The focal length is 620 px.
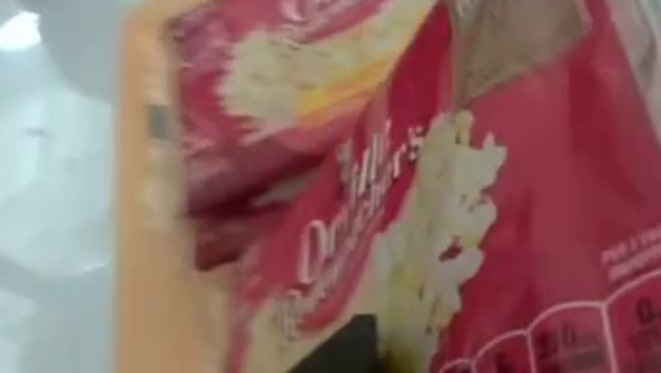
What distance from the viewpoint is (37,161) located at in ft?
1.26

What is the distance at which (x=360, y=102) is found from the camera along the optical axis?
0.20 metres

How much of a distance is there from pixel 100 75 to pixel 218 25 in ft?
0.59

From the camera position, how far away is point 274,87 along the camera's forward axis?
22.2cm

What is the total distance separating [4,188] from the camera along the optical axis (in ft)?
1.26

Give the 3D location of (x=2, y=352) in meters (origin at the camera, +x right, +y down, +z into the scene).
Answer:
(-0.160, 0.082, 0.313)

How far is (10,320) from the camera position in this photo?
12.69 inches

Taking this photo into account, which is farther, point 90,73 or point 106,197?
point 90,73

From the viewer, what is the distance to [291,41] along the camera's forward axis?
22.9 cm

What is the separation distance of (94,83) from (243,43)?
195 mm

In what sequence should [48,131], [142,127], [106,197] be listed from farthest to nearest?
[48,131], [106,197], [142,127]

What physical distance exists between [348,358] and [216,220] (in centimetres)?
13.4

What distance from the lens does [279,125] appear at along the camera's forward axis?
0.696 feet

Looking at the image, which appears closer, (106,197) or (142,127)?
(142,127)

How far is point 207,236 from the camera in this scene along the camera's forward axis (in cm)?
20.7

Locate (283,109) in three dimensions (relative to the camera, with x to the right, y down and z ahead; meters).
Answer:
(-0.015, -0.026, 0.214)

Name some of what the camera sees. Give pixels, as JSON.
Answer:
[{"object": "topmost bag", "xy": [539, 268]}]
